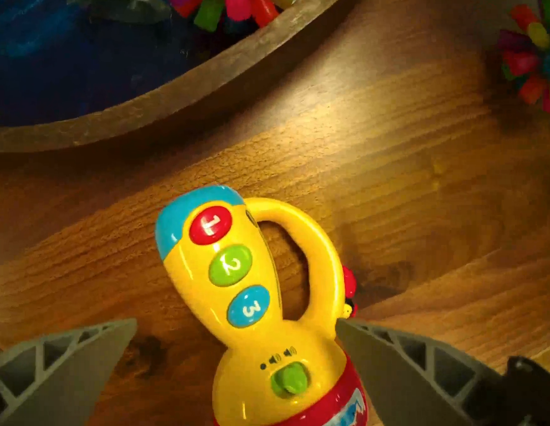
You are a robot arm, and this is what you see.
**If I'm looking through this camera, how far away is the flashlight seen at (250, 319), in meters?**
approximately 0.137 meters

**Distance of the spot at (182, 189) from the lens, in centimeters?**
approximately 18.9 centimeters

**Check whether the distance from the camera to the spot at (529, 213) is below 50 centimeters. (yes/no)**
yes

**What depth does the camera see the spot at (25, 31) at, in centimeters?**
approximately 17.1 centimeters

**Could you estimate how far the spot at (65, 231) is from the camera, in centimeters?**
approximately 18.7 centimeters

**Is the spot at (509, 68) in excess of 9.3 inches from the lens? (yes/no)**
no

